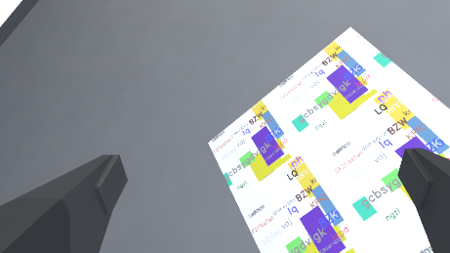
Query: How close are the fingertips to the sheet of paper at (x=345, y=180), distance-wise?
Result: 20.5 cm.
Query: Which is closer to the gripper's jaws: the point at (x=198, y=205), or the point at (x=264, y=177)?
Result: The point at (x=264, y=177).
